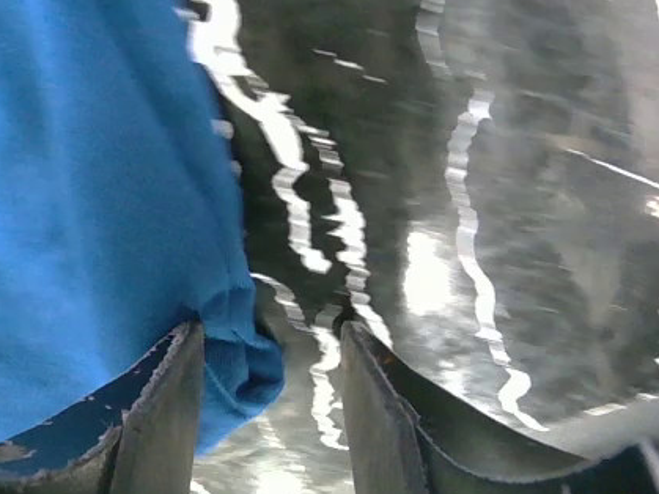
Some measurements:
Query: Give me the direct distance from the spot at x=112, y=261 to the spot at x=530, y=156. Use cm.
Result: 9.4 cm
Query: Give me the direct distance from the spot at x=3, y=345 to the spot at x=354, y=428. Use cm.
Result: 8.2 cm
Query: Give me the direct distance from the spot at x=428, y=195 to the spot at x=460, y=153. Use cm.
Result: 1.1 cm
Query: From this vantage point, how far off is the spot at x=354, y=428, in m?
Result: 0.125 m
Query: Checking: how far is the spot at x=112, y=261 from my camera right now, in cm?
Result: 12.9 cm
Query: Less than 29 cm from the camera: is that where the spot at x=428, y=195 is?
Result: Yep
